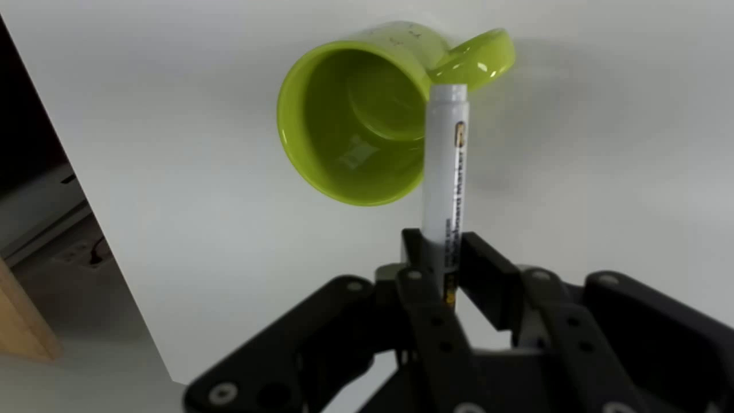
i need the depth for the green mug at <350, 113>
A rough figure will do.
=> Roughly 0.29 m.
